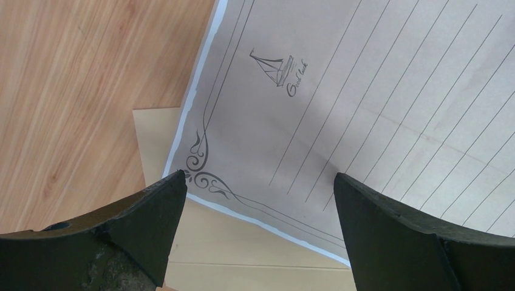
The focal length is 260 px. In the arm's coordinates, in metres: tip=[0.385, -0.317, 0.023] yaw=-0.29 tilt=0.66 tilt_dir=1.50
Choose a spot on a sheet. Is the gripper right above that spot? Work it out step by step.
Sheet: pixel (354, 87)
Spot straight below the gripper: (262, 173)
Offset right in the picture ~ 0.049 m
Offset up in the picture ~ 0.052 m
Picture right, in the arm's axes = (cos(yaw), sin(yaw)) = (cos(-0.29), sin(-0.29)) = (0.958, -0.286)
Picture up, in the arm's axes = (-sin(yaw), cos(yaw)) = (0.286, 0.958)
Move = offset right * picture right + offset up * picture up = 0.049 * (0.958, -0.286) + 0.052 * (0.286, 0.958) = (0.062, 0.036) m
New position = tip + move = (0.385, -0.317) + (0.062, 0.036) = (0.447, -0.281) m
Distance to move = sqrt(0.062**2 + 0.036**2) = 0.072 m
Lined up (within 0.02 m)? 0.072 >= 0.02, so no
